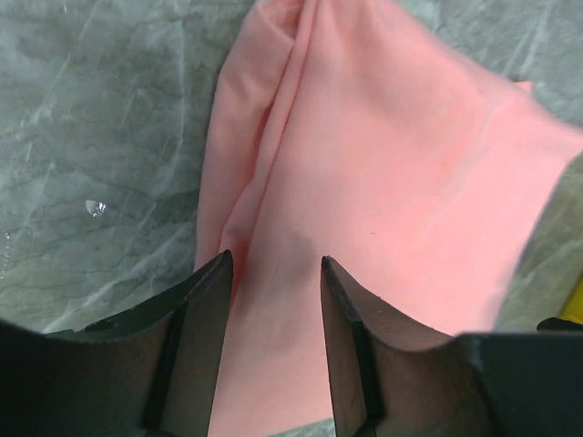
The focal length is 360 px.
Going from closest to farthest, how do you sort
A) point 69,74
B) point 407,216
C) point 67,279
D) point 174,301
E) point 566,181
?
point 174,301 < point 69,74 < point 67,279 < point 407,216 < point 566,181

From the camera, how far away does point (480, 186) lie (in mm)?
216

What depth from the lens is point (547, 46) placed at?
0.240 meters

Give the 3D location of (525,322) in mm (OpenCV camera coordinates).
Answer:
(276, 120, 415)

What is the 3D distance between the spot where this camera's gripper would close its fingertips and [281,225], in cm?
1.6

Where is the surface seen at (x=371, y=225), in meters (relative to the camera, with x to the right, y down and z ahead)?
(0.041, 0.002, 0.183)

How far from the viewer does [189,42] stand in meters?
0.129

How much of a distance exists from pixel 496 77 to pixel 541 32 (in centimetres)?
9.5

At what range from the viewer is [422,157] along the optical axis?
0.179 metres

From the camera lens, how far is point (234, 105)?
0.442 ft

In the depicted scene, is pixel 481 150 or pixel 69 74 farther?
pixel 481 150

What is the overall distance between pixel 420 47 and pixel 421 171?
64 mm

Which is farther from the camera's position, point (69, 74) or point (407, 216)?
point (407, 216)

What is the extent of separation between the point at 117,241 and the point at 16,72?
0.215ft

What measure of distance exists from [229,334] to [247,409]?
0.049 m

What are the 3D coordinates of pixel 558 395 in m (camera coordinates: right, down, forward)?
(0.023, 0.015, 0.030)

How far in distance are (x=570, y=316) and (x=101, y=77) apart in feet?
1.870

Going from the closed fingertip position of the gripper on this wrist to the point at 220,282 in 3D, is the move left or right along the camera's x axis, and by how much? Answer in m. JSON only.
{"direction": "left", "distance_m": 0.019}

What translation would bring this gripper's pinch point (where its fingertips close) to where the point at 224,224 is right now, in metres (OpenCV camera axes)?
(-0.021, -0.016, 0.000)

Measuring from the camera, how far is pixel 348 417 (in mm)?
81

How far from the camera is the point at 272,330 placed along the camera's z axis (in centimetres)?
16.8

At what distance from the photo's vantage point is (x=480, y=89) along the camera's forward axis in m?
0.167

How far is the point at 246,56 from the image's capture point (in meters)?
0.128

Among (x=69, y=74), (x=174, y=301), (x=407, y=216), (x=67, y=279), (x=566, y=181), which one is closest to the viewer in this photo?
(x=174, y=301)

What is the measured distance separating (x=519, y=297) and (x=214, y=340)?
37.9cm

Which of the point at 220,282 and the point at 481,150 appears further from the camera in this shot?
the point at 481,150

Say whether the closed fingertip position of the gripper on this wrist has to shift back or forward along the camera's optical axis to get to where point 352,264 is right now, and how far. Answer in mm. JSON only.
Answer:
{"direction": "forward", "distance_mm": 37}
